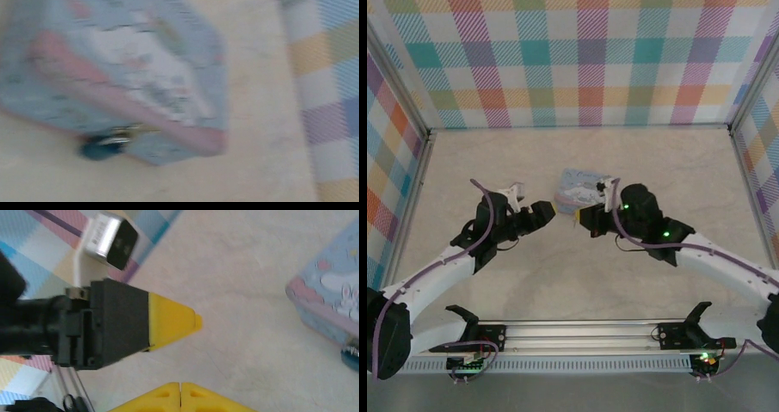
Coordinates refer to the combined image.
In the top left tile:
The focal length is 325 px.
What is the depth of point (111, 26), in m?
0.206
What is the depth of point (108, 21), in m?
0.205
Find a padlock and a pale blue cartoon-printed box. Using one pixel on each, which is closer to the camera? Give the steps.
Padlock: pixel (98, 148), depth ≈ 24.5 cm
Pale blue cartoon-printed box: pixel (109, 65), depth ≈ 19.8 cm
Compare the depths: 19.8 < 24.5
Closer to the camera: pale blue cartoon-printed box
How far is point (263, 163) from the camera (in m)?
0.516
